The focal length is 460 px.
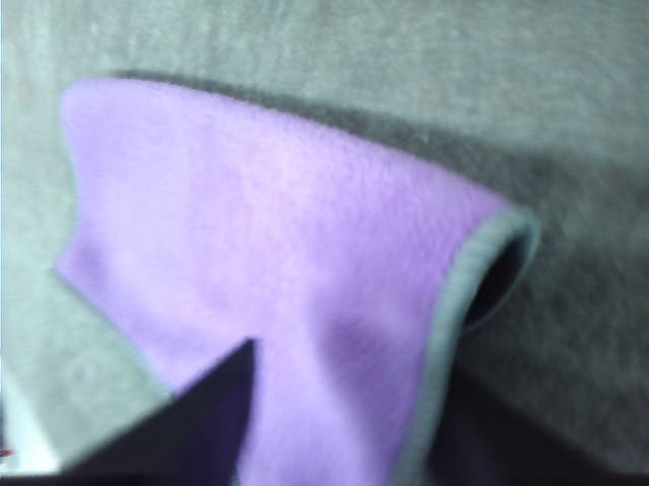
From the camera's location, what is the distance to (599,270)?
9.4cm

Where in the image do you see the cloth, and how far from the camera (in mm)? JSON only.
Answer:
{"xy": [274, 233], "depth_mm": 148}

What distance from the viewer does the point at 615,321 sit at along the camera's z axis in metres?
0.093

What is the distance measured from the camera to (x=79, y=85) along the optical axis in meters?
0.231

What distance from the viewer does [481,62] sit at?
11.0cm

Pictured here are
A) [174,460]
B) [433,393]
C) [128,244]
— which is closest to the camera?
[174,460]

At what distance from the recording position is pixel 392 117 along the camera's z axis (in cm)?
12.8

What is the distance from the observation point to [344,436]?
119 millimetres

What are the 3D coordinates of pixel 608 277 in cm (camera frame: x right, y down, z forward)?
(5.6, 0.7, 9.3)

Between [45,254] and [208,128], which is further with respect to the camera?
[45,254]

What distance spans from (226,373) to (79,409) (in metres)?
0.262

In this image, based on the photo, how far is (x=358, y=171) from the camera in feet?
0.392

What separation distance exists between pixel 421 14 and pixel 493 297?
0.075 metres

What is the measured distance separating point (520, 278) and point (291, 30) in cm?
11.0

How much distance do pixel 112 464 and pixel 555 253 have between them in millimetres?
92

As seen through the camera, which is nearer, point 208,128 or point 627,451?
point 627,451

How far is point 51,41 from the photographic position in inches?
12.75

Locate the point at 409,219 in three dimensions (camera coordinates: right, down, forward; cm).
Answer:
(1.8, -0.5, 10.9)
